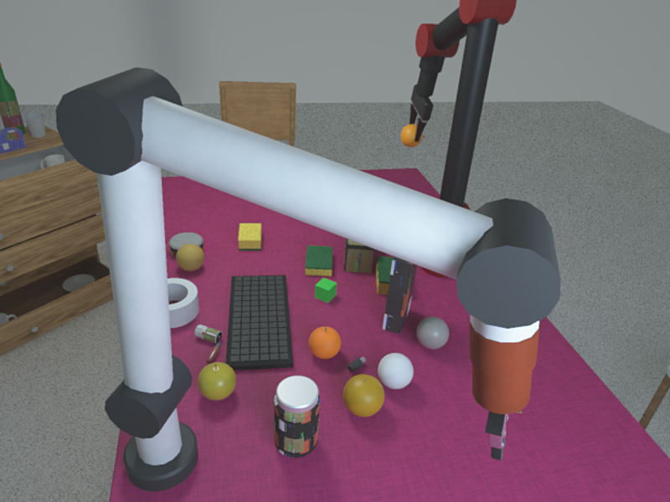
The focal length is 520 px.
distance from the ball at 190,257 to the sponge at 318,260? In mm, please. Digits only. 310
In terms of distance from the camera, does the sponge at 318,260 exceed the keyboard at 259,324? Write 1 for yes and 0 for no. 1
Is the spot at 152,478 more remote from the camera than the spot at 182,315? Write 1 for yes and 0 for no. 0
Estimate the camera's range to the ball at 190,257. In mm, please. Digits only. 1228
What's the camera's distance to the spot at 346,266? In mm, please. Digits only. 1300
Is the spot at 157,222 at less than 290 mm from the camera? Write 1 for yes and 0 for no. 0
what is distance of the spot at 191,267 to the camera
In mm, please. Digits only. 1238
